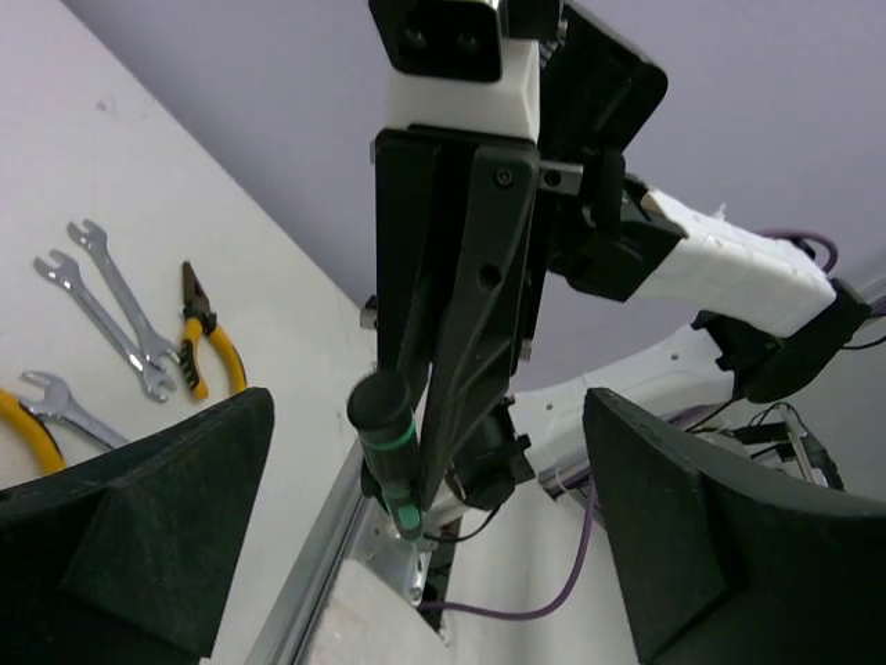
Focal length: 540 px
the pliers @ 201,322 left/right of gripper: left
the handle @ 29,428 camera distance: 333 millimeters
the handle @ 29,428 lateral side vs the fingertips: left
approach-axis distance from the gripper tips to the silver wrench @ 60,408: 113 millimeters
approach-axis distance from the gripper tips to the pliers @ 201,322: 248 millimeters
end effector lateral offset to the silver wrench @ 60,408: left: 258 millimeters
